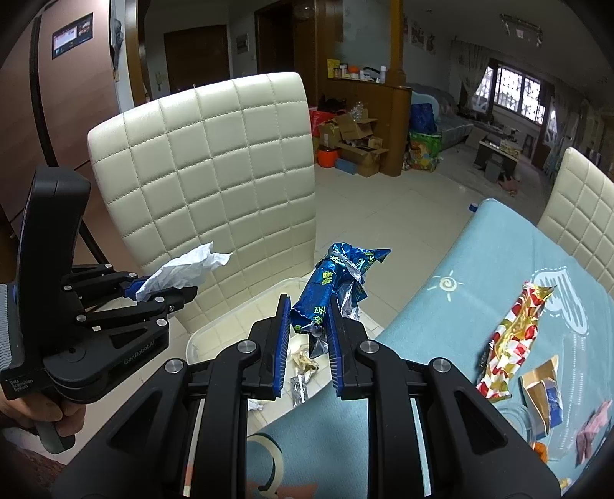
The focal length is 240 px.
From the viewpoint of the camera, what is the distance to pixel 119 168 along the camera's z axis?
252 millimetres

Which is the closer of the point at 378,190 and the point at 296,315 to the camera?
the point at 296,315

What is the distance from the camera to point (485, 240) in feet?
0.95

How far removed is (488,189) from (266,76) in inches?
106.05

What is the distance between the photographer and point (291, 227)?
1.683 ft

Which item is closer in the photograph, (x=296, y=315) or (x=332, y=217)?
(x=296, y=315)

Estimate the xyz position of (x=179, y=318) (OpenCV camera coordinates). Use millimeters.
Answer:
(-280, 159, 451)

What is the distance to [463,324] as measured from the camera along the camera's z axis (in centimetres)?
19.7

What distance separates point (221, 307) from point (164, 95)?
3.67 metres

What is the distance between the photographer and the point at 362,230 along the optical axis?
1.50 metres

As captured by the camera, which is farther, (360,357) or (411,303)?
(411,303)

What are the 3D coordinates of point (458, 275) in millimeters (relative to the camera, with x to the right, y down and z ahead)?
(186, 36, 246)

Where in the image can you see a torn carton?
(545, 395)

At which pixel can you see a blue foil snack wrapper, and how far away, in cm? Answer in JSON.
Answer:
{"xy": [334, 280], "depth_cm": 12.9}

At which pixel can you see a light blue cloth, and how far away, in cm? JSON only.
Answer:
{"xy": [441, 326], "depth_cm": 20.0}

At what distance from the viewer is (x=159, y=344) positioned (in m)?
0.11

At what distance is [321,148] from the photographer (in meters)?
2.17

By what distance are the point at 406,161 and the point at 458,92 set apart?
3880mm

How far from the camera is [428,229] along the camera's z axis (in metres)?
1.50

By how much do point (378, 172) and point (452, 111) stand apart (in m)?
3.47
